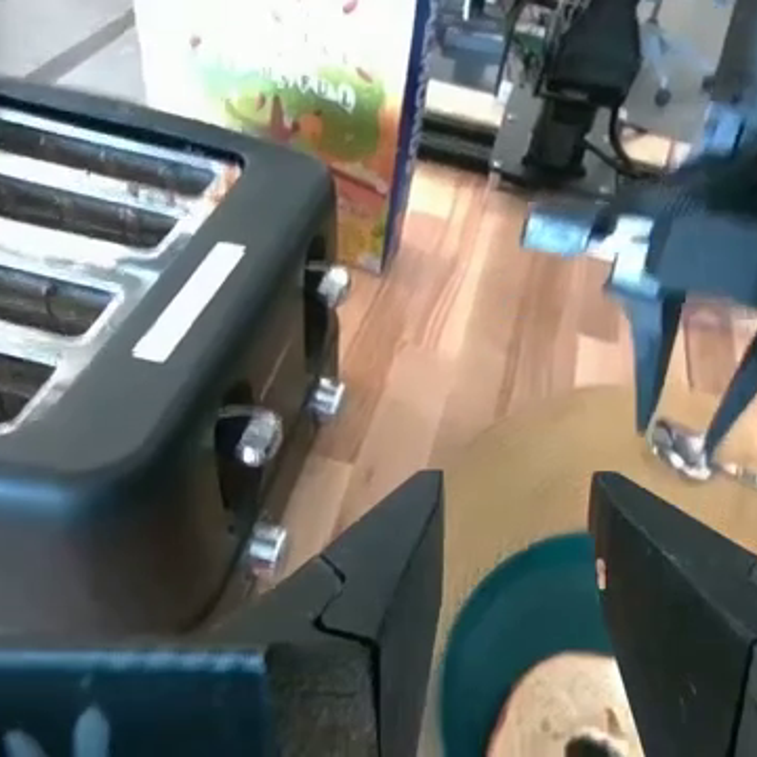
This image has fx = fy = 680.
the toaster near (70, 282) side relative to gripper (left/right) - Left
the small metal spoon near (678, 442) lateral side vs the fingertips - Right
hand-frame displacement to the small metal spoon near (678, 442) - 13 cm right; 14 cm down; 33 cm forward
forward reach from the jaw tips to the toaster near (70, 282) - 18 cm
